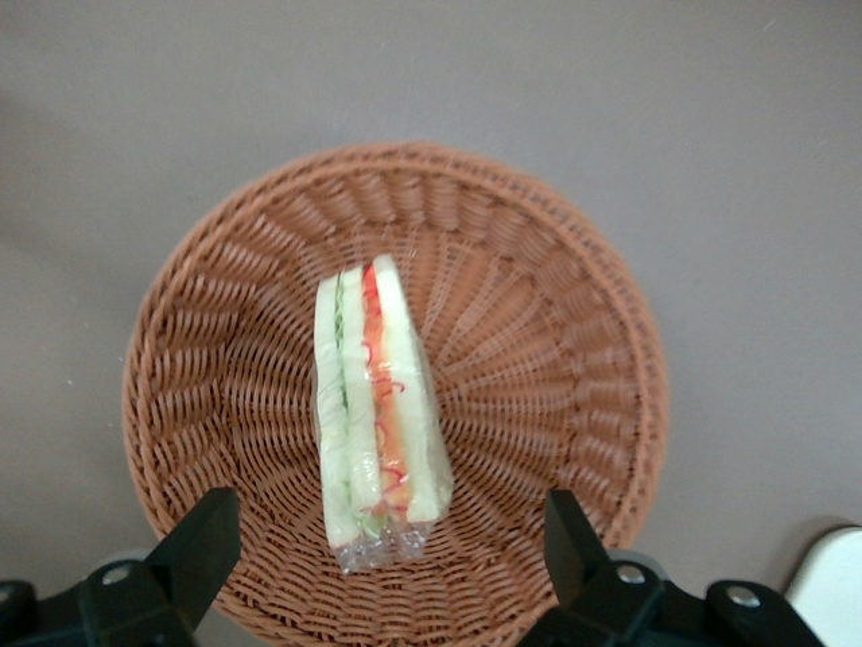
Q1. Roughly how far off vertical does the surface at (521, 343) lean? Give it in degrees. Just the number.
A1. 84

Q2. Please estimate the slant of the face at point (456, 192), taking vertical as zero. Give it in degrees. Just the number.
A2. 30

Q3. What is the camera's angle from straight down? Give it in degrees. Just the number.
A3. 6

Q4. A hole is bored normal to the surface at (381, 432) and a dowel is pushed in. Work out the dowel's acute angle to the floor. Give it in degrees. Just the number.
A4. 48

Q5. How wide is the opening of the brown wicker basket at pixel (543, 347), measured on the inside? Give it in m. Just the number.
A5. 0.27

